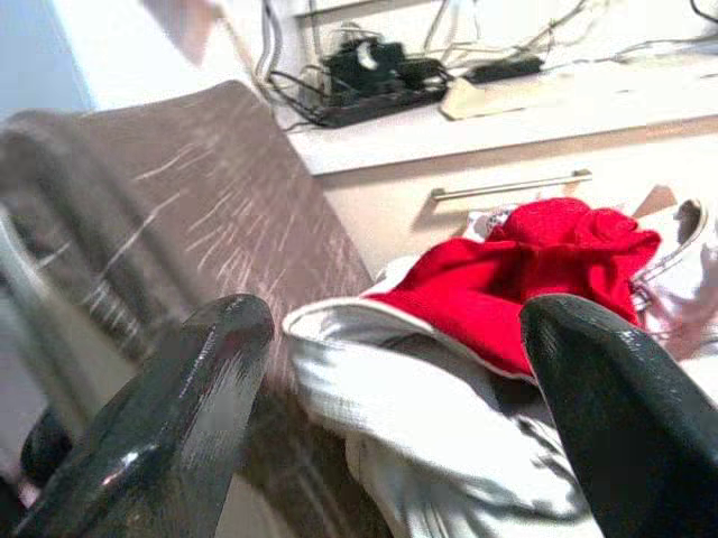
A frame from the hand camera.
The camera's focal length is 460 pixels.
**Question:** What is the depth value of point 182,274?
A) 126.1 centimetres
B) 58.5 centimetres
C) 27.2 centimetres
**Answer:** C

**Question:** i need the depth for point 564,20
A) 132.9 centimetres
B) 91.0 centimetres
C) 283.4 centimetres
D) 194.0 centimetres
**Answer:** B

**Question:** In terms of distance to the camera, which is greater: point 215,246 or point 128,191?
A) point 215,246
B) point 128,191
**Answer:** A

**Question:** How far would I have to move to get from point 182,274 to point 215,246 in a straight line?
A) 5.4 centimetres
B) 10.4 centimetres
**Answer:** A

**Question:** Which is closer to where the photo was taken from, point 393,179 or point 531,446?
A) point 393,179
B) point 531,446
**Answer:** B

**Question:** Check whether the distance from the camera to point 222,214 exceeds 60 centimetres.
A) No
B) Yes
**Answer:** A

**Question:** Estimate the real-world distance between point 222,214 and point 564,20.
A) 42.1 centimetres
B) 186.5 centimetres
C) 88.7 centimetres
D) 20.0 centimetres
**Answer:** C

